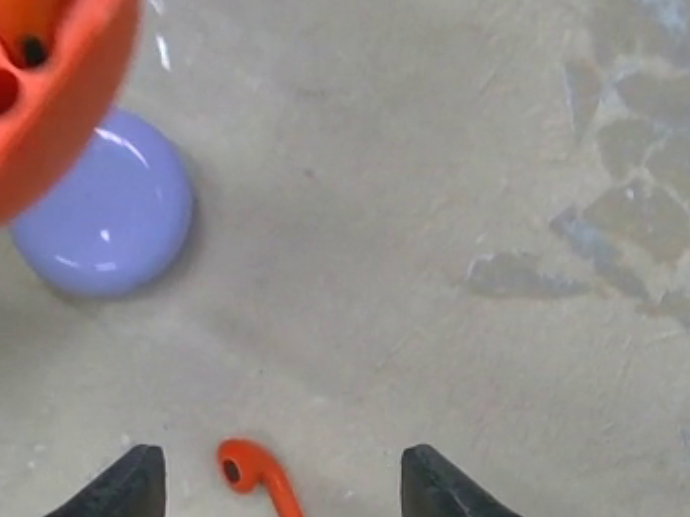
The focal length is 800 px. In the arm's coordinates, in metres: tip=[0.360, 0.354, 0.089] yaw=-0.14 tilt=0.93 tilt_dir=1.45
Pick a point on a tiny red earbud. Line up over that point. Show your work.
Tiny red earbud: pixel (245, 463)
Spot straight below the gripper: (290, 445)
Gap right in the image ~ -0.012 m
Gap up in the image ~ -0.005 m
Image right, in the arm's axes = (cos(yaw), sin(yaw)) = (cos(-0.14), sin(-0.14)) = (0.990, -0.140)
Image up, in the arm's axes = (-sin(yaw), cos(yaw)) = (0.140, 0.990)
Move = gap right * image right + gap up * image up = -0.012 * (0.990, -0.140) + (-0.005) * (0.140, 0.990) = (-0.013, -0.003) m
Goal = tip + move = (0.360, 0.354) + (-0.013, -0.003) = (0.347, 0.351) m
Distance to move = sqrt((-0.013)**2 + (-0.003)**2) = 0.013 m
Lined up already (within 0.02 m)? 0.013 < 0.02, so yes
